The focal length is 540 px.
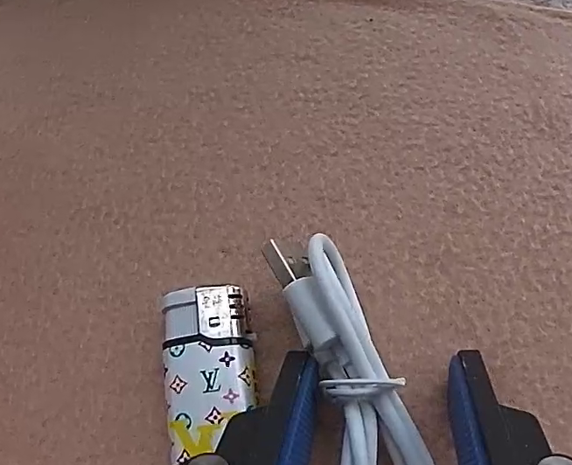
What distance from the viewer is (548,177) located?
144 mm

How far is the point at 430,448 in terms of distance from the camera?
4.53 inches

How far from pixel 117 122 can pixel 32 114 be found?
0.149 ft

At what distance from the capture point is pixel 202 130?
0.575 feet

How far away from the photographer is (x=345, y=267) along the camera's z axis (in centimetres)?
14.2

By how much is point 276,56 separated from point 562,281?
0.404 ft

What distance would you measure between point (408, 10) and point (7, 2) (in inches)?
8.58

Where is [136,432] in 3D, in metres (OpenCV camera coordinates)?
(-0.040, 0.051, 0.130)

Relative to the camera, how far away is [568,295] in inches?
4.96

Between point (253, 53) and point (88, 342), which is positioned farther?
point (253, 53)

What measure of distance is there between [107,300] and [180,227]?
1.20 inches

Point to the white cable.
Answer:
[369, 406]

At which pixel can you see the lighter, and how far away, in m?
(217, 398), 0.120 m

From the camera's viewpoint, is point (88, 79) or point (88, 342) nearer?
point (88, 342)

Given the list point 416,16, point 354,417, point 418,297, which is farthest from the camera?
point 416,16

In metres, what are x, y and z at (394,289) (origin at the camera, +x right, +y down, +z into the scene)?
(0.028, 0.015, 0.136)

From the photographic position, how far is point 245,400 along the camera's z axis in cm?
12.0

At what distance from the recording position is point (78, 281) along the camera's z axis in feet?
0.509

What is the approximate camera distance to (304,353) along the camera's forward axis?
4.72 inches
